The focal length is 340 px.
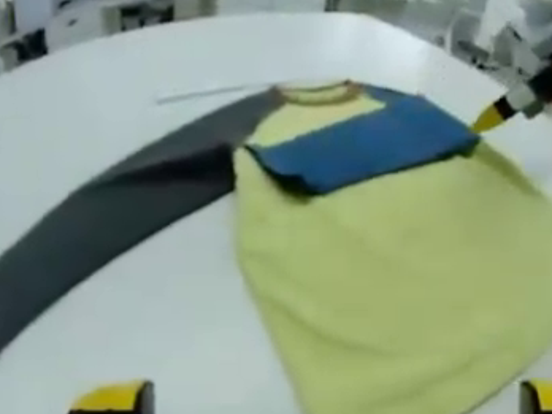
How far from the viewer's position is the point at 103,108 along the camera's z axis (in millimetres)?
433

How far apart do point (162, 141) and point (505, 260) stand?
1.187ft

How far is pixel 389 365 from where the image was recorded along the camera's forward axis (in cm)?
17.7

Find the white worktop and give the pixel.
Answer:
(53, 122)

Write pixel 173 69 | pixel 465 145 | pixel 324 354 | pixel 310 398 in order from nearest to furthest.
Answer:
pixel 310 398 < pixel 324 354 < pixel 465 145 < pixel 173 69

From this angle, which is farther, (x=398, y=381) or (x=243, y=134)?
(x=243, y=134)

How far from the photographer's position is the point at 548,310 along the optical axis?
0.650ft

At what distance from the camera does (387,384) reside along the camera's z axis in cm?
16.7

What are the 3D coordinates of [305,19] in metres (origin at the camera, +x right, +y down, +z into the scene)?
(0.063, -0.549, 0.878)

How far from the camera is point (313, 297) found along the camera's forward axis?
8.45 inches

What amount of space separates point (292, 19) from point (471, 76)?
51.9 cm

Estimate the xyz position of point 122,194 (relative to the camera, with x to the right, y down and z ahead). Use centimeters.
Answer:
(-14.2, -1.5, 29.0)

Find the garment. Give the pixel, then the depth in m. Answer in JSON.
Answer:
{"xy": [402, 251], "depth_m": 0.244}

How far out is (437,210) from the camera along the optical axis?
0.926 feet

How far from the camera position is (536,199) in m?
0.308

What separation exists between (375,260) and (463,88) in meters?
0.517

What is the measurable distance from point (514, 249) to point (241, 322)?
244 millimetres

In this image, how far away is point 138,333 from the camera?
0.192 m

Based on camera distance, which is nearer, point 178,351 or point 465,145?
point 178,351
